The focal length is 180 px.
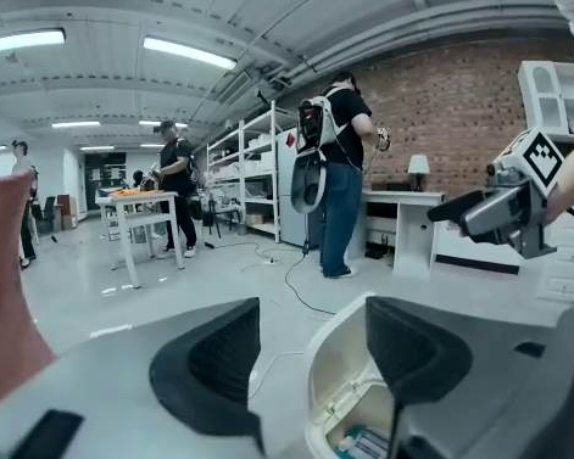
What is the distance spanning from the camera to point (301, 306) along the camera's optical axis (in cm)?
120.6

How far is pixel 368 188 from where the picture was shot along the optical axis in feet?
6.85

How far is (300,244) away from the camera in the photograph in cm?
233.0

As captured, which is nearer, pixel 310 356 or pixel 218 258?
pixel 310 356

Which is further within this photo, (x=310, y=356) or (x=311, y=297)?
(x=311, y=297)

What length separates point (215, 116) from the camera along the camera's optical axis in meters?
4.27

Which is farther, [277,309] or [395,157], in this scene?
[395,157]

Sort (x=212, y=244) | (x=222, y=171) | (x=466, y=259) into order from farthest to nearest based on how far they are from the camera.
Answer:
1. (x=222, y=171)
2. (x=212, y=244)
3. (x=466, y=259)

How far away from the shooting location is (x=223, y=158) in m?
3.56

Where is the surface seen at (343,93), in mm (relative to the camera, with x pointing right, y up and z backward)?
(370, 943, -1019)

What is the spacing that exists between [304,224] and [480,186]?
1963mm

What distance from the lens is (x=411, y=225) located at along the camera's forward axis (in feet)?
5.52

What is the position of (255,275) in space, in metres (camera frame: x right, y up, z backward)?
(-0.292, -0.425, -1.680)

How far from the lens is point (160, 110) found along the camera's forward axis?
3497mm

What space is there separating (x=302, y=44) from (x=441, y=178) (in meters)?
2.60

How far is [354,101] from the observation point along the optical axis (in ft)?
3.27

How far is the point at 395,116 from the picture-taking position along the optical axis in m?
1.61

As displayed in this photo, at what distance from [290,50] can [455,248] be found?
341.8 centimetres

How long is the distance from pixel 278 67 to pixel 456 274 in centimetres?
358.9

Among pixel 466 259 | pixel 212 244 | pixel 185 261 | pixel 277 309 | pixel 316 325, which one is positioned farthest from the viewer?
pixel 212 244

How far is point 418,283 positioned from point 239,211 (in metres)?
2.84

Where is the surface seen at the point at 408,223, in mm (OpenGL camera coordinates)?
(1235, 38, -1626)

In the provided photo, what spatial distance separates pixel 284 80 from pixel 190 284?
302.6cm
